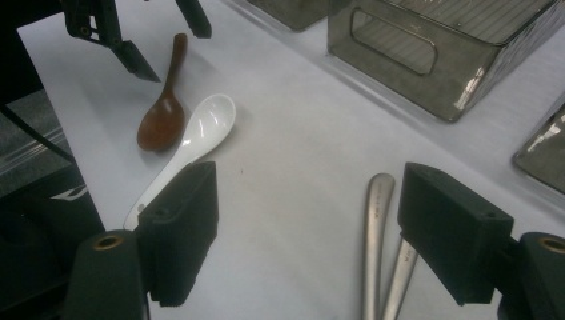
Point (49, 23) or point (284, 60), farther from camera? point (49, 23)
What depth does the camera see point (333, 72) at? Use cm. 29.3 cm
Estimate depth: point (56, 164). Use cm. 107.1 cm
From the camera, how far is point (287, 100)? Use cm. 27.7 cm
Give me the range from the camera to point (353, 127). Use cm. 25.2 cm
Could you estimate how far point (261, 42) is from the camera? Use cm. 33.2 cm
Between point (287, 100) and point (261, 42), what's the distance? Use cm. 10.1 cm
